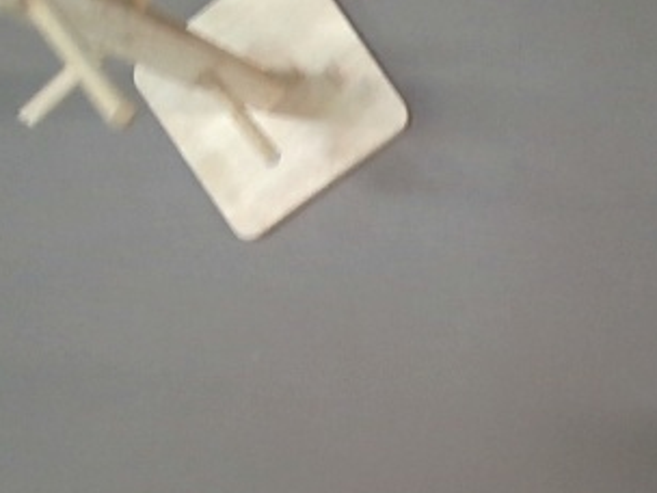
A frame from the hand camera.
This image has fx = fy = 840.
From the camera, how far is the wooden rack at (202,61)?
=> Roughly 51.2 cm
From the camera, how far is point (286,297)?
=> Roughly 65.9 cm
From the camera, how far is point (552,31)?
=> Roughly 60.1 cm
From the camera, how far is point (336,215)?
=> Roughly 64.7 cm
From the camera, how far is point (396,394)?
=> Roughly 63.5 cm
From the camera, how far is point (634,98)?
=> Roughly 58.6 cm
